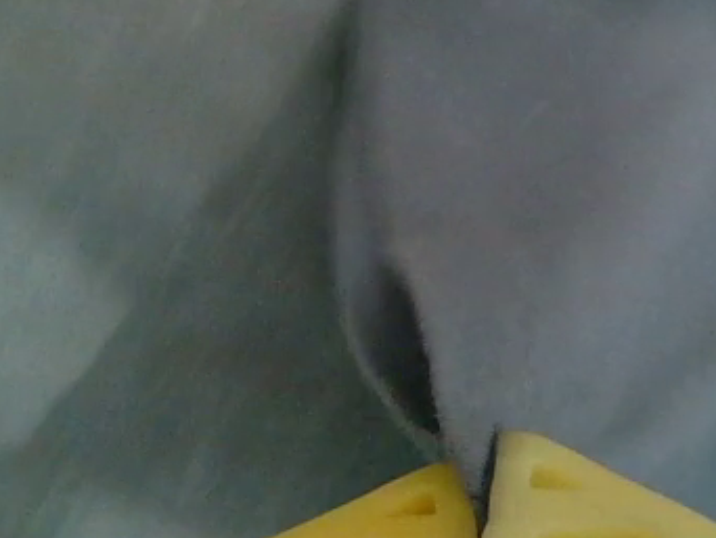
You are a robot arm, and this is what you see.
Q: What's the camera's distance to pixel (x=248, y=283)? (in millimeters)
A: 306
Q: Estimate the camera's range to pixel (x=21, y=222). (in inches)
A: 11.0
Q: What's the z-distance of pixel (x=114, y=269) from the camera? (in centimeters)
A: 28.8
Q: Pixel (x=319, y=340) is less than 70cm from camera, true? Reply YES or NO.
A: YES
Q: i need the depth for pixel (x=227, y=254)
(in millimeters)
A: 305
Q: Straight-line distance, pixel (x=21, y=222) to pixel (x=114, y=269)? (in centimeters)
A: 3.2
